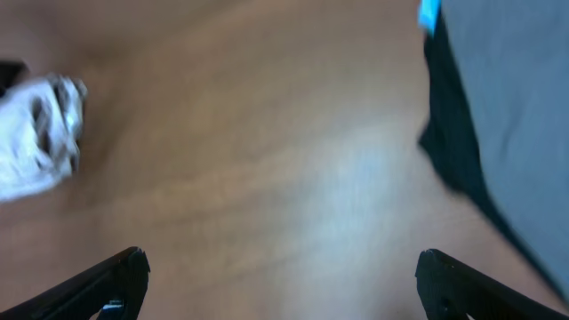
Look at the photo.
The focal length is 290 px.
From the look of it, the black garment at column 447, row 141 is 419 mm from the camera.
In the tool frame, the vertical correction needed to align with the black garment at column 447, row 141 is 80 mm down.
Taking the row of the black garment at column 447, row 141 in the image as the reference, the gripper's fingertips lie below it.
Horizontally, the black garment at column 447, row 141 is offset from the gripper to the right.
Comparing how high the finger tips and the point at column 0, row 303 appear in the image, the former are higher.
